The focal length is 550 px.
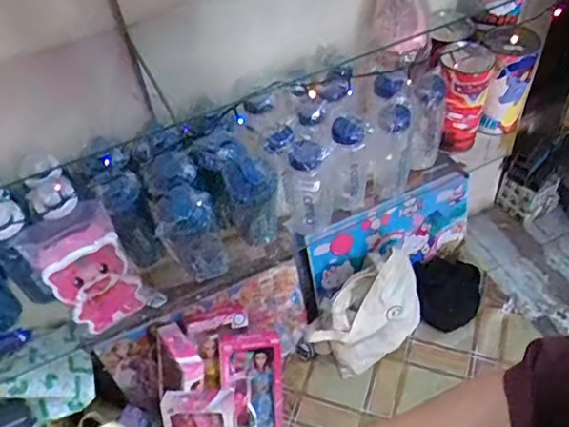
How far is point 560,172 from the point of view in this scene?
1488mm

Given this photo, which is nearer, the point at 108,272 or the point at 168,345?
the point at 108,272

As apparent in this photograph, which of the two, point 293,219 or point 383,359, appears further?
point 383,359

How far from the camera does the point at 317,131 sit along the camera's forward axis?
0.993 metres

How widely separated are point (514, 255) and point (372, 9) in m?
0.925

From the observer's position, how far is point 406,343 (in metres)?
1.466

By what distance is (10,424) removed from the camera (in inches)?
44.79

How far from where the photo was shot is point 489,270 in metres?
1.603

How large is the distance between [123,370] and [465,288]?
0.922 meters

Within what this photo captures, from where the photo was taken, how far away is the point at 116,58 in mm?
914

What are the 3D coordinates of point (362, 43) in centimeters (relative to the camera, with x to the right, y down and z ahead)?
(16.7, -36.2, 117.6)

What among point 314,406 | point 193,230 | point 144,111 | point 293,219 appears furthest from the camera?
point 314,406

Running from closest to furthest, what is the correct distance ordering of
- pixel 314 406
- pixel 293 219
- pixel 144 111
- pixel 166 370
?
1. pixel 144 111
2. pixel 293 219
3. pixel 166 370
4. pixel 314 406

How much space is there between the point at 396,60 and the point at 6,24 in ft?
2.135

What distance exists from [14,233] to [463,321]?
112.9 centimetres

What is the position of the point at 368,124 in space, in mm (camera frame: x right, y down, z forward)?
(143, -151, 936)

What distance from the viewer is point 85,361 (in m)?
1.207

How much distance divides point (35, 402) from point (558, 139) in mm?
1335

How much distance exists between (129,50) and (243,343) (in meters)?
0.678

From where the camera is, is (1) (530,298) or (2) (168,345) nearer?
(2) (168,345)

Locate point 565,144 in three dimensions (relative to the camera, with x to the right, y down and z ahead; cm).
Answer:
(71.5, -17.6, 137.7)

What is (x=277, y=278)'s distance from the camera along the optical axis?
4.367ft

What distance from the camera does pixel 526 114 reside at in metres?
1.250
